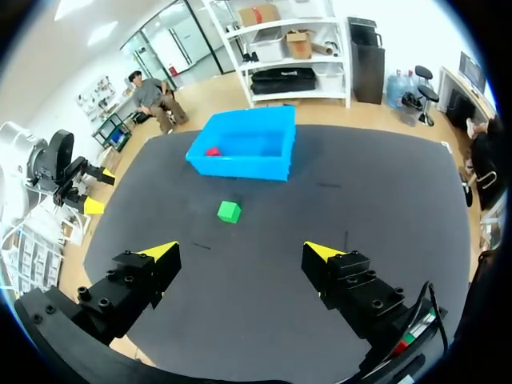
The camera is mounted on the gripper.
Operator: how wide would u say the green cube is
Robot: Approx. 40 mm
